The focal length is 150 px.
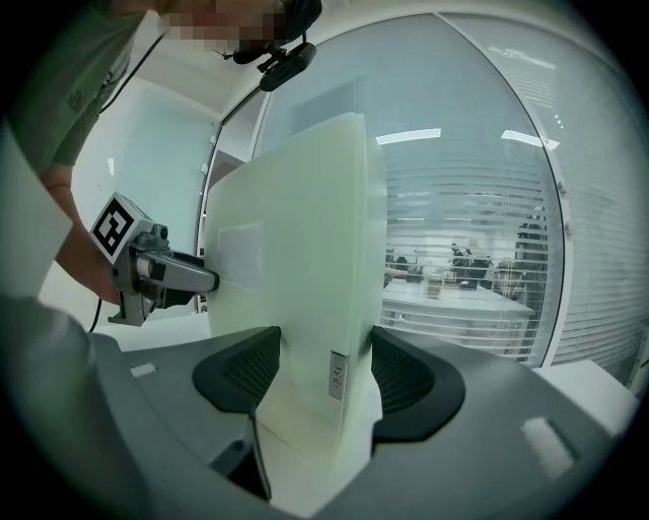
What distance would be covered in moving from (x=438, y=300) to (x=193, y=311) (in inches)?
58.47

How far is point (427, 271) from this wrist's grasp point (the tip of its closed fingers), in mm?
356

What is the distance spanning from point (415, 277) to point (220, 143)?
75.71 inches

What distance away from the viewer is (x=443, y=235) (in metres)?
0.319

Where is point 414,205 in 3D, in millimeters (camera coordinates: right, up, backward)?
(231, 121, -354)

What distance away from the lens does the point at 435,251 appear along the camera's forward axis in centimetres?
33.0

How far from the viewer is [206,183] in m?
1.141

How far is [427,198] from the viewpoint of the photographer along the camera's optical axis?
13.16 inches

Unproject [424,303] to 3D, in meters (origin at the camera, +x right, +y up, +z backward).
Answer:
(0.252, -0.129, -0.338)

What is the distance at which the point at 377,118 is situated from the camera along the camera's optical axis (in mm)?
397

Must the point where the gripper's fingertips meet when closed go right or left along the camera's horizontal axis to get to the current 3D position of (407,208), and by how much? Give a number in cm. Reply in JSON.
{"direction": "right", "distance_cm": 22.2}

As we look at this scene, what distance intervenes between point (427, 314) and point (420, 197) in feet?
0.983

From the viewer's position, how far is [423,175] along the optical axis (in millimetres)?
336

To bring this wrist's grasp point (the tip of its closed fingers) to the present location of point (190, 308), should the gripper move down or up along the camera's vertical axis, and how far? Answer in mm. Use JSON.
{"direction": "down", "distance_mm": 380}

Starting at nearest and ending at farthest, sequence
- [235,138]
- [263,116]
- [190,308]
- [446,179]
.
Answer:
[446,179], [263,116], [190,308], [235,138]

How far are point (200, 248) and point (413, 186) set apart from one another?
4.718ft

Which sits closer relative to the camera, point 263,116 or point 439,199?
point 439,199

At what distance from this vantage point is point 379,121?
0.394 metres

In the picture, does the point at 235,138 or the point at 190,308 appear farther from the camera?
the point at 235,138

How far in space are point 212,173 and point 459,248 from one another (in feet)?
6.098

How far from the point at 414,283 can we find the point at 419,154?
1.153 ft

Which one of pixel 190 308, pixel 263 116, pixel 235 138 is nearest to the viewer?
pixel 263 116

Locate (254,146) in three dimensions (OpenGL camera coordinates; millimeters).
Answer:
(-405, 601, -720)

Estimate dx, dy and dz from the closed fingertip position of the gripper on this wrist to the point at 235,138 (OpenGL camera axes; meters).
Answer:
(-0.963, 1.287, -1.177)

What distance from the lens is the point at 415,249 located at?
355mm

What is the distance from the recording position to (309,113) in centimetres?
56.5
